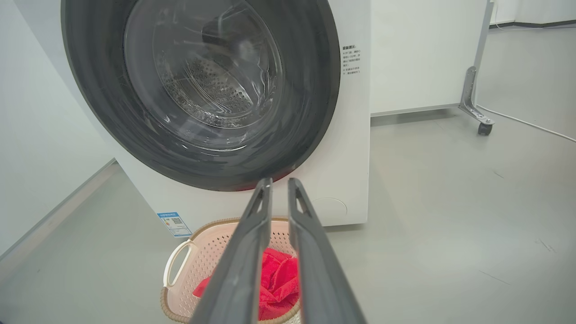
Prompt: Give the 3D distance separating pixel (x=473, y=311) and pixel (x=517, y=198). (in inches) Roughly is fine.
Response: Pixel (x=517, y=198) lies at a distance from pixel (x=473, y=311) of about 17 inches.

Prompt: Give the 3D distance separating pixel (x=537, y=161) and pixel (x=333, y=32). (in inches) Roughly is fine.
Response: Pixel (x=333, y=32) lies at a distance from pixel (x=537, y=161) of about 36 inches.

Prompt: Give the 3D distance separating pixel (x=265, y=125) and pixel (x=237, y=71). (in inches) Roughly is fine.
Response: Pixel (x=237, y=71) lies at a distance from pixel (x=265, y=125) of about 5 inches.

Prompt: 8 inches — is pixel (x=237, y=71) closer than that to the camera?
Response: nope

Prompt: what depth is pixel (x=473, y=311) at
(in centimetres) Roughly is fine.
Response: The depth of pixel (x=473, y=311) is 43 centimetres.

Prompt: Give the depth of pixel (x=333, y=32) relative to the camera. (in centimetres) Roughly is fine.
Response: Pixel (x=333, y=32) lies at roughly 35 centimetres from the camera.

